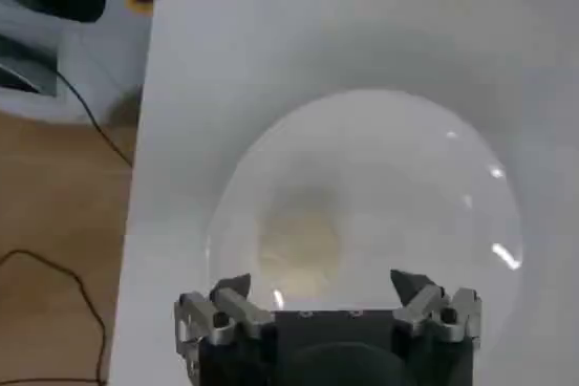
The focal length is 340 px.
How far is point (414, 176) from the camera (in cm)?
33.4
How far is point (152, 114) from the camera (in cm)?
30.2
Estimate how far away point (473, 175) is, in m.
0.333
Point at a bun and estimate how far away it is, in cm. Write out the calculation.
Pixel: (299, 243)
Endpoints: (299, 210), (299, 296)
Apparent size = 296 - 210 = 86 px
Physical size ≈ 8.3 cm
Distance from the camera = focal length × physical size / apparent size = 340 × 8.3 / 86 = 32.8 cm
